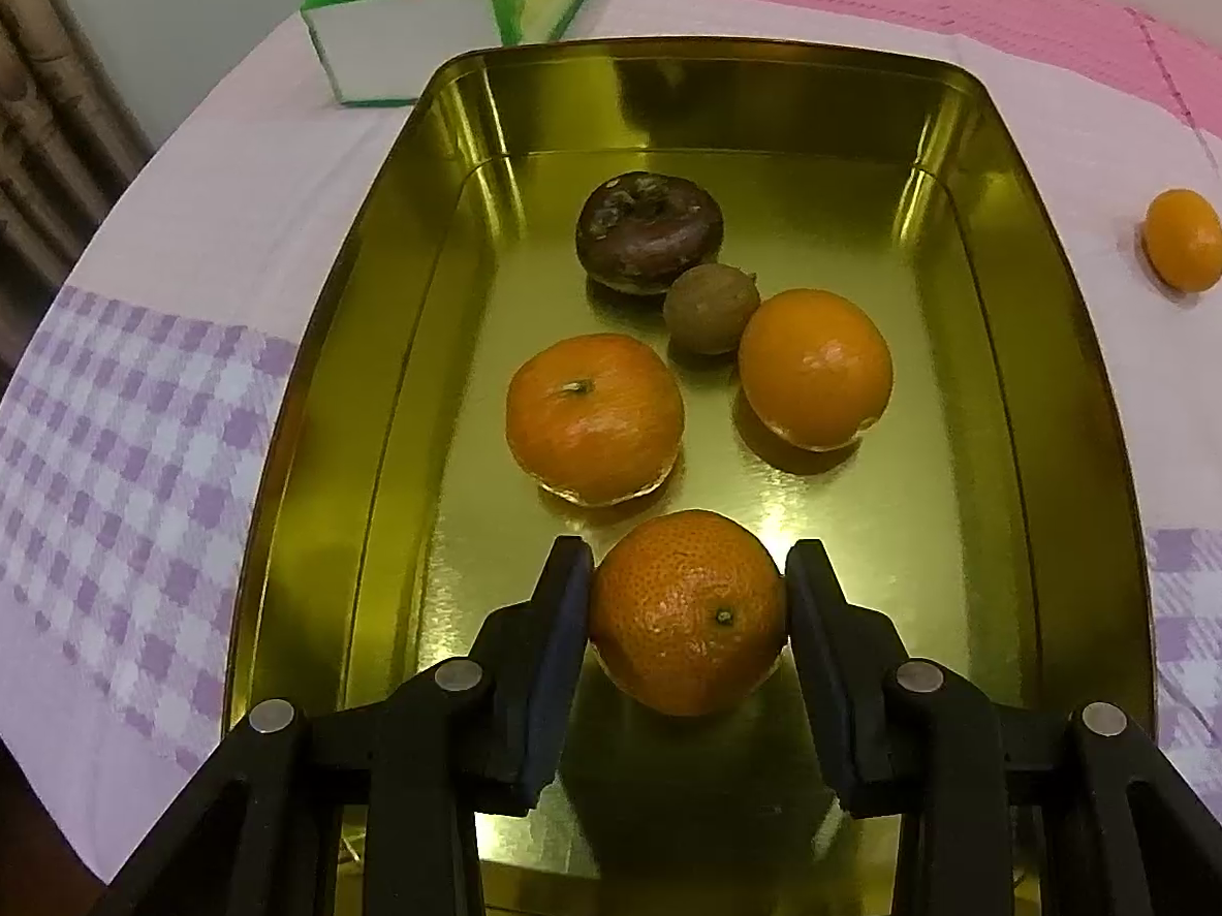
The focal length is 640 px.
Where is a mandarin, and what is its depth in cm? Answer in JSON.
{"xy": [593, 410], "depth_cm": 13.5}
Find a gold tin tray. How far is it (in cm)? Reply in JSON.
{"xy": [691, 866], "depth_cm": 11.5}
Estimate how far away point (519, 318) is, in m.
0.186
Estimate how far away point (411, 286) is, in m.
0.170
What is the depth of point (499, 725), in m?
0.068
